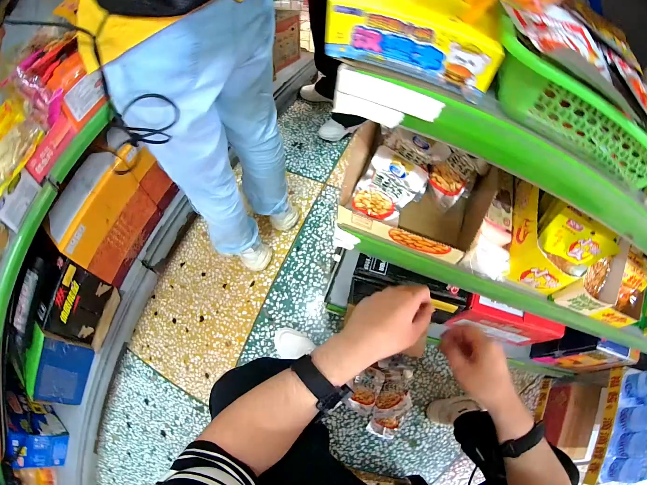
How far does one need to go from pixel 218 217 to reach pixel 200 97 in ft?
1.019

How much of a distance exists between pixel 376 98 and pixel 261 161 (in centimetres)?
51.8

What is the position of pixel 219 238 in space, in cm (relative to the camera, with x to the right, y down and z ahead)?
(-27.0, -1.1, 71.1)

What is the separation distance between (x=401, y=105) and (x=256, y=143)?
471 mm

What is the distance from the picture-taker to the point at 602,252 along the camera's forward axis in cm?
24.1

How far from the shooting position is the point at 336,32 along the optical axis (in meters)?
0.169

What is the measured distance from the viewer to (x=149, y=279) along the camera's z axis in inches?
32.55

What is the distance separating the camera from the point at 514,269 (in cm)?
36.1

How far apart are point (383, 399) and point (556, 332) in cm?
46.4

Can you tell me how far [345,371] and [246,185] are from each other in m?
0.607

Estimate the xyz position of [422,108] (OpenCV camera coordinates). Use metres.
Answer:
(0.071, -0.101, 0.191)

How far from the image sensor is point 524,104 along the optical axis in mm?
150

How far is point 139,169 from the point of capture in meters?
0.643

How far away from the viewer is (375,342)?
0.302m

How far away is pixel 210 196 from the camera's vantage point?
573 millimetres

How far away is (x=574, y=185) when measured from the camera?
176 millimetres

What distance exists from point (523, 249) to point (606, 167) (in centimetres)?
21.8

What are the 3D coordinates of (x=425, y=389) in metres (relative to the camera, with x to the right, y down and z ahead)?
(0.288, 0.436, 0.732)
